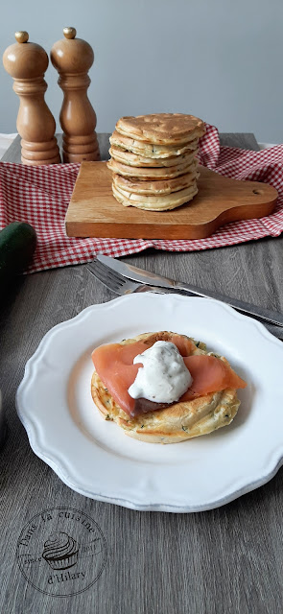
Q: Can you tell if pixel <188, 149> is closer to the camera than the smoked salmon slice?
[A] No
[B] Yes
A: [A] No
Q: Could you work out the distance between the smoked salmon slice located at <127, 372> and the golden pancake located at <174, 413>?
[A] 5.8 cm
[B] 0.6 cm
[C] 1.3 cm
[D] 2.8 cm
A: [A] 5.8 cm
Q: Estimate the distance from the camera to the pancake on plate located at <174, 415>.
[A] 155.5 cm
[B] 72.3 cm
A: [B] 72.3 cm
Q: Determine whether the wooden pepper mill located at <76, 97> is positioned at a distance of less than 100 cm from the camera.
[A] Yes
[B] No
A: [B] No
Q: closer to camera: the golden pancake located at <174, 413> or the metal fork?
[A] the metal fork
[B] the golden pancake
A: [B] the golden pancake
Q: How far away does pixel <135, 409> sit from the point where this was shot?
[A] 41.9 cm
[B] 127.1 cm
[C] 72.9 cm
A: [C] 72.9 cm
